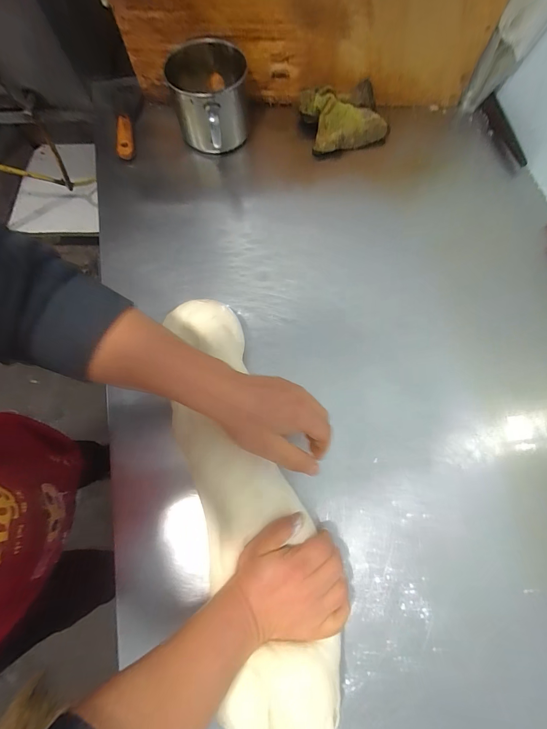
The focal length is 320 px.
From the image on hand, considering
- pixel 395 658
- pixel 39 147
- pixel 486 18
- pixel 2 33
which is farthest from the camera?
pixel 39 147

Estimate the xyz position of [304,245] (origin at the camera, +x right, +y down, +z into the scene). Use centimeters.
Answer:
(5.1, -19.5, 52.1)

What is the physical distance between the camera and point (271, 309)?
1.639 ft

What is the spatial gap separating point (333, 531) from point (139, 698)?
25.2 cm

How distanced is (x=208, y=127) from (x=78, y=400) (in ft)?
3.83

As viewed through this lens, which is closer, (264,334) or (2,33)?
(264,334)

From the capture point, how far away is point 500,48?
54.6cm

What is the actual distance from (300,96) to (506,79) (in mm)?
376

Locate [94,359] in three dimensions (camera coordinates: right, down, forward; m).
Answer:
(-0.159, -0.005, 0.282)

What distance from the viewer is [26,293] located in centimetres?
25.5

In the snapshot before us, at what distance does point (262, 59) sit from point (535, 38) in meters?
0.45

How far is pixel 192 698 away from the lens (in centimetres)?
24.7

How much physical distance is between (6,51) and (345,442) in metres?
1.14

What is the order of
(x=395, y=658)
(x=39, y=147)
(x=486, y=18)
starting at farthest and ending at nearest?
(x=39, y=147)
(x=486, y=18)
(x=395, y=658)

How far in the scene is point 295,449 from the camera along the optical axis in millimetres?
308

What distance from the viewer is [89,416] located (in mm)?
1275

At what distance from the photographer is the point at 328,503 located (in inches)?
16.60

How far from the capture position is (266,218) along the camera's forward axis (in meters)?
0.58

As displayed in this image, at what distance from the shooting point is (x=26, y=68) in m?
0.76

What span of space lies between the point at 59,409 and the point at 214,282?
3.733 feet

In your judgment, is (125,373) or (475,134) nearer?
(125,373)

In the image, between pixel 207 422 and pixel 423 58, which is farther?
pixel 423 58

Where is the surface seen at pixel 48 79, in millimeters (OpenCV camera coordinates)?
(-544, -691, 767)
